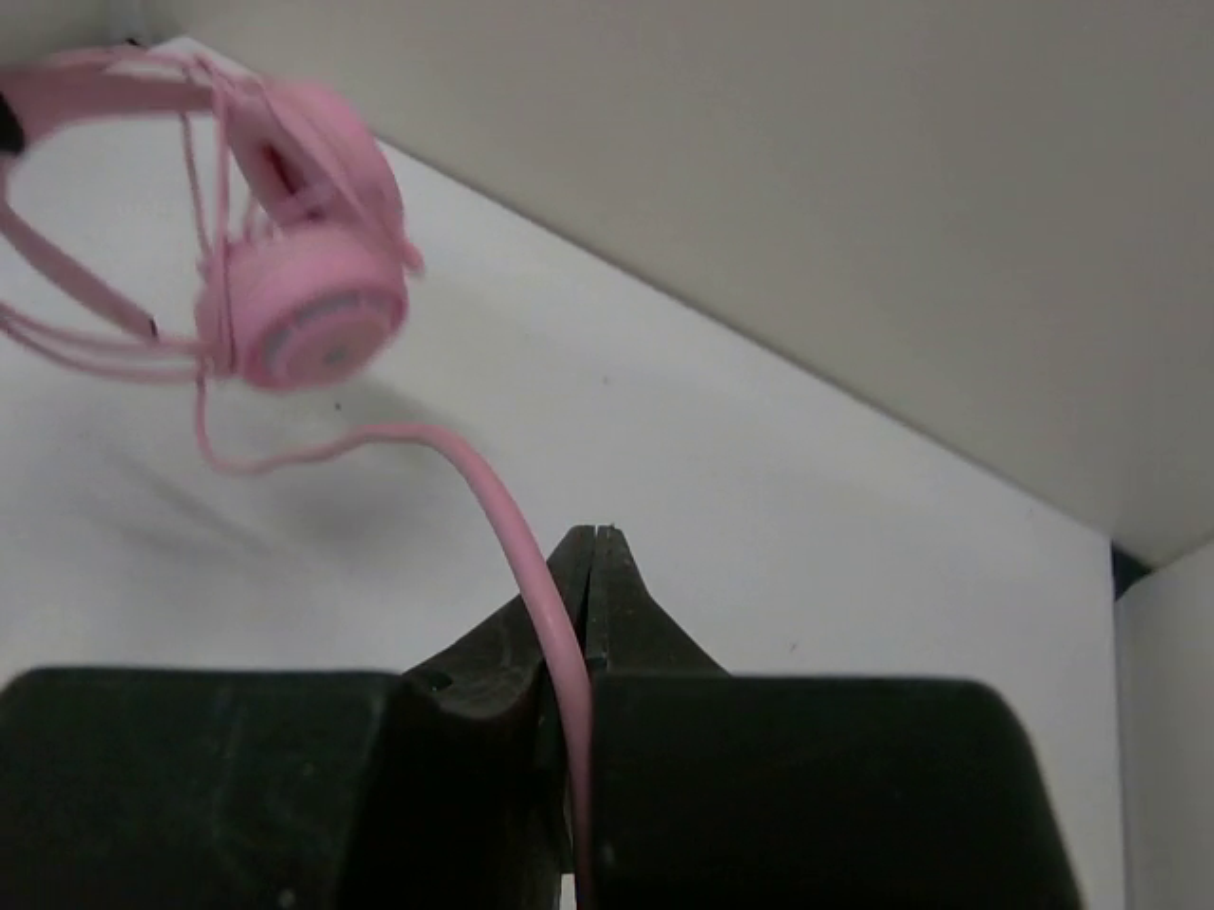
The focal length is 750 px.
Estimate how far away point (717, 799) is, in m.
0.031
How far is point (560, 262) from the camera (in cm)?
73.6
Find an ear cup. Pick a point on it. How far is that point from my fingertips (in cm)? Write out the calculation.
Where the fingertips would meet: pixel (594, 545), depth ~ 14.9 cm
Ear cup: pixel (317, 298), depth ~ 38.3 cm
Ahead = object depth - fingertip depth = 38.3 - 14.9 = 23.4 cm
Right of the fingertips ~ -15.3 cm
Down from the fingertips ~ -9.7 cm
Distance = sqrt(ahead**2 + right**2 + down**2) = sqrt(23.4**2 + (-15.3)**2 + (-9.7)**2) = 29.6 cm
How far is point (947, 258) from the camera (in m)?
0.628
